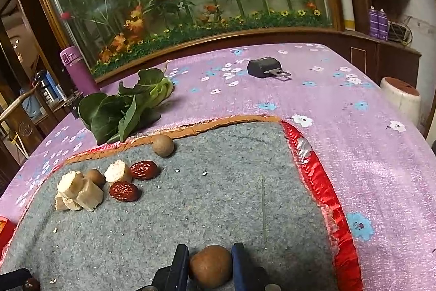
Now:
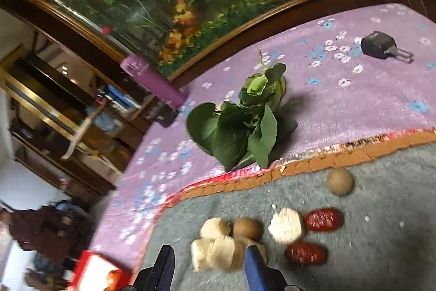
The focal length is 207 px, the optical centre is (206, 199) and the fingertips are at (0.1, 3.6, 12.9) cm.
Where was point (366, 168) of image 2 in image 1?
[189, 139]
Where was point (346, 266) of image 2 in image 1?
[152, 202]
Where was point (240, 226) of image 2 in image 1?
[89, 174]
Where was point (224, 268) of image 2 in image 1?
[75, 209]
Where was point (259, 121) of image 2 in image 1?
[128, 108]
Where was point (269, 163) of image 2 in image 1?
[125, 138]
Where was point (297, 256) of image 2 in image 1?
[116, 190]
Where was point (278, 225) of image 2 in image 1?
[110, 171]
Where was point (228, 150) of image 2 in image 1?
[101, 128]
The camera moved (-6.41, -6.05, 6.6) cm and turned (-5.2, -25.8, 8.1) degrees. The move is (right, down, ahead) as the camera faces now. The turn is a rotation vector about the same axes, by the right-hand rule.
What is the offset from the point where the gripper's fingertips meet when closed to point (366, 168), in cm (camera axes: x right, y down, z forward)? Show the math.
Match in image 1: (189, 139)
Lens distortion: too large to triangulate
Depth ≈ 13.0 cm
Right of the camera ≈ 13.0 cm
Down from the camera ≈ -2.6 cm
From the fingertips = (right, down, depth) − fingertips = (13.0, -2.6, 13.0) − (0.1, 3.6, 12.9) = (12.9, -6.2, 0.1) cm
Between the fingers? no
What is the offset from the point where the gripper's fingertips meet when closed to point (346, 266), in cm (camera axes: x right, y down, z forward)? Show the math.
Match in image 1: (152, 202)
Lens distortion: too large to triangulate
Depth ≈ 11.6 cm
Right of the camera ≈ 9.9 cm
Down from the camera ≈ 4.7 cm
From the fingertips = (right, down, depth) − fingertips = (9.9, 4.7, 11.6) − (0.1, 3.6, 12.9) = (9.8, 1.1, -1.3) cm
Between the fingers? no
